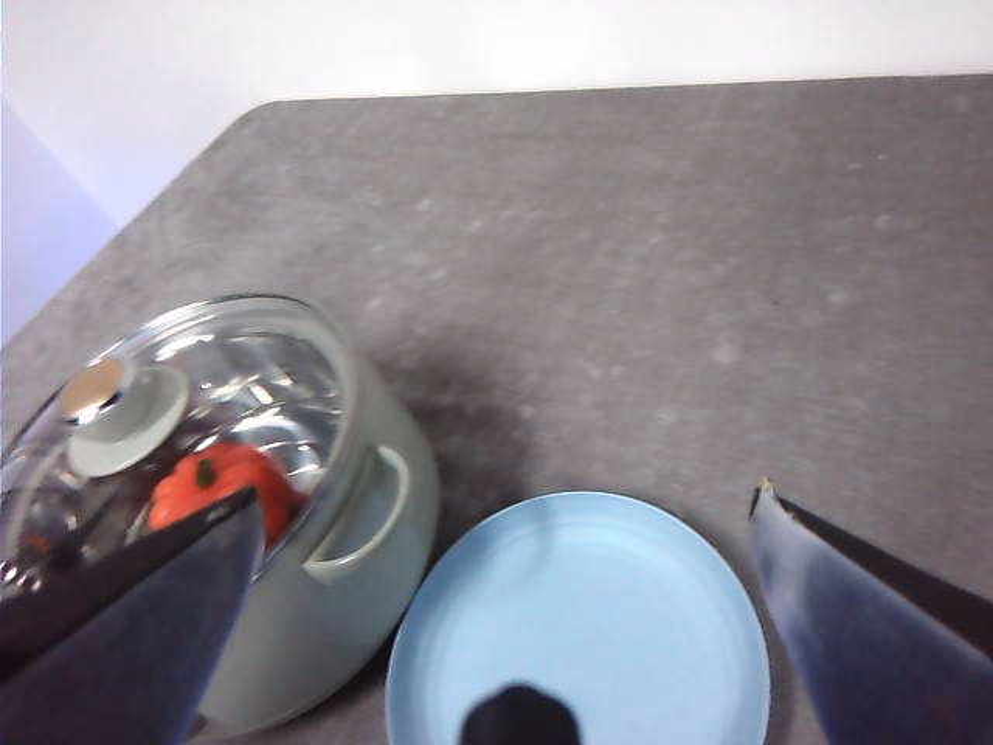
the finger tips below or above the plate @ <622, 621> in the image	Above.
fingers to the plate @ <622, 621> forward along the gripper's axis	0.20 m.
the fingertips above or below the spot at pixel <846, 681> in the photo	Above.
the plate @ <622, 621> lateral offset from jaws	Right by 0.06 m.
